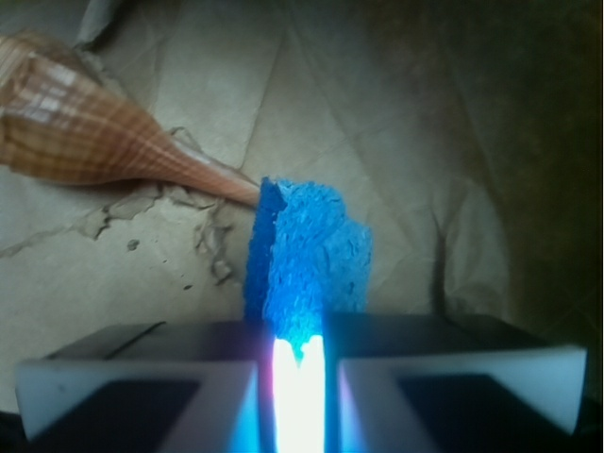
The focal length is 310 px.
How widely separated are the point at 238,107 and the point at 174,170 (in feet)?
0.096

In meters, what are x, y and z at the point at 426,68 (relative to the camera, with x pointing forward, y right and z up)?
(0.101, 0.047, 0.055)

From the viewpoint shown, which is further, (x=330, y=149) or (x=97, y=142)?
(x=330, y=149)

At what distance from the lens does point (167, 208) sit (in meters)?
0.081

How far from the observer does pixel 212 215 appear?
0.084 metres

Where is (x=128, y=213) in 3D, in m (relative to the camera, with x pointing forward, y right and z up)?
(0.079, -0.041, 0.004)

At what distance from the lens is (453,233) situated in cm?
10.5

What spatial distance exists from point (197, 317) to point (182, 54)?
0.073 metres

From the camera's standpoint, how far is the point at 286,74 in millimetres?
93

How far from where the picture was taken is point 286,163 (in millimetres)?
91

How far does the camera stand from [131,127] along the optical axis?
63 millimetres

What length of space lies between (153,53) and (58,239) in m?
0.055

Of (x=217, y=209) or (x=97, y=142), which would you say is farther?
(x=217, y=209)

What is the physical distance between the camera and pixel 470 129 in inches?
4.15

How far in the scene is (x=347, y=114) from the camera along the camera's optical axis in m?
0.097

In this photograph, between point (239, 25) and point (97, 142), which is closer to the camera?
point (97, 142)

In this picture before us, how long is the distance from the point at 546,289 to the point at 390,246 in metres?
0.065

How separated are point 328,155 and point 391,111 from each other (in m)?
0.027

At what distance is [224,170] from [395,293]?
64 mm

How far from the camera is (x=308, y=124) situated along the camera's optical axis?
0.308 feet

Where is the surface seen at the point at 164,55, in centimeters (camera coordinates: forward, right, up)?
(8.4, -3.4, 4.9)
